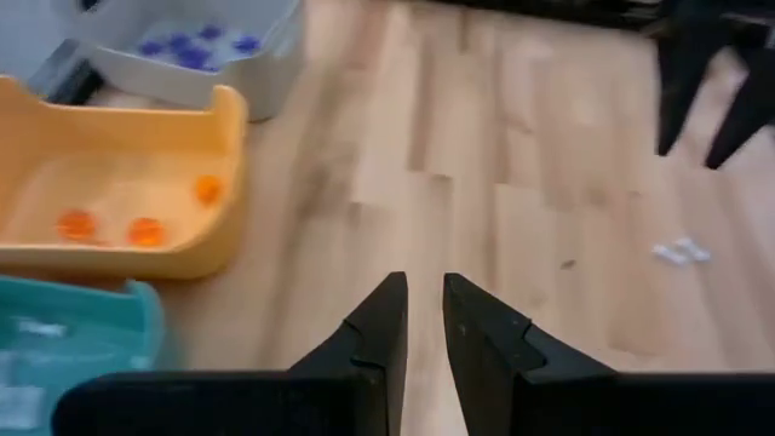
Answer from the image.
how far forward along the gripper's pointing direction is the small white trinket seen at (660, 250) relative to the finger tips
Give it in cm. 22.3 centimeters.
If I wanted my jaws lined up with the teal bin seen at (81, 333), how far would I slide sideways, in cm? 22.6 centimeters left.
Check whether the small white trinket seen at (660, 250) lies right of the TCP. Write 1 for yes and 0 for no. 1
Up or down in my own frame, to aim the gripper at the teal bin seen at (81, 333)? Down.
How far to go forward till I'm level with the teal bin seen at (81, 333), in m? 0.130 meters.
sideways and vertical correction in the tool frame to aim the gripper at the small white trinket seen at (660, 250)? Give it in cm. 23.0 centimeters right / 8.7 centimeters down.
